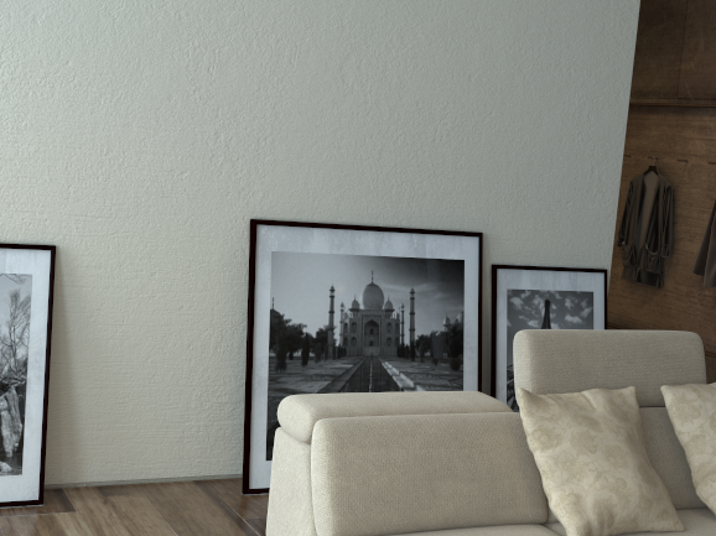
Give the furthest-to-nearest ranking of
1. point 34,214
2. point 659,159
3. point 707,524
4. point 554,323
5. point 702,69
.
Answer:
1. point 659,159
2. point 702,69
3. point 554,323
4. point 34,214
5. point 707,524

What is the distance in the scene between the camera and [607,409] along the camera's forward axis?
3.61 meters

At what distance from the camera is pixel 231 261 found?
15.4 feet

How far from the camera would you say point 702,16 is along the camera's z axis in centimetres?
753

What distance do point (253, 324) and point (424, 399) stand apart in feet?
4.15

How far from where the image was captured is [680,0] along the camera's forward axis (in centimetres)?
773

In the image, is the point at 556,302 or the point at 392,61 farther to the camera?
the point at 556,302

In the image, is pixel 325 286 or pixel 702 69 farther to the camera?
pixel 702 69

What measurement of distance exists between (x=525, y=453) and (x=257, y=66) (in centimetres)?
205

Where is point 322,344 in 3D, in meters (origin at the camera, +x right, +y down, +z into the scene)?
(-0.15, 0.33, 4.85)

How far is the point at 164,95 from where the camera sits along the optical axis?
14.7 feet

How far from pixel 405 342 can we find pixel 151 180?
1.38 metres

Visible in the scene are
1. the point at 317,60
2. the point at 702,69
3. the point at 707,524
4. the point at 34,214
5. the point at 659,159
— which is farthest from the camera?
the point at 659,159

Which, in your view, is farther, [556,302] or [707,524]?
[556,302]

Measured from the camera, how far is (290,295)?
4779 millimetres

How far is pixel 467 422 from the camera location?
3.48 meters

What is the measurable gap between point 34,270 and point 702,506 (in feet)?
8.60

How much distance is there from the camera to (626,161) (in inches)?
329

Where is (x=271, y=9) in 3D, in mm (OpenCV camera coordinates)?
(-367, -1103, 4618)

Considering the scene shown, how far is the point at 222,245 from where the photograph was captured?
4.68m

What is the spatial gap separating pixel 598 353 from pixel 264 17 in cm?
200

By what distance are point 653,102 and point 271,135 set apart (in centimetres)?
417

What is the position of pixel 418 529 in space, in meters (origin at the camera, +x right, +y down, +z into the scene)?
(0.18, 0.77, 3.29)
